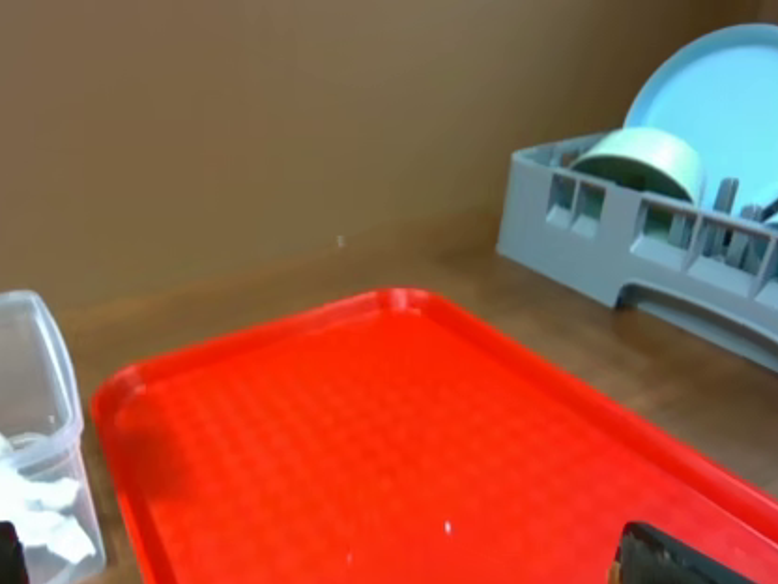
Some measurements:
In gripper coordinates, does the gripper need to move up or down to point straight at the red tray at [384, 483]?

down

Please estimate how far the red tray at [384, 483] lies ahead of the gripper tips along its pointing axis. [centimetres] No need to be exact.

roughly 21 centimetres

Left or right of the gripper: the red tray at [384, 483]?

right

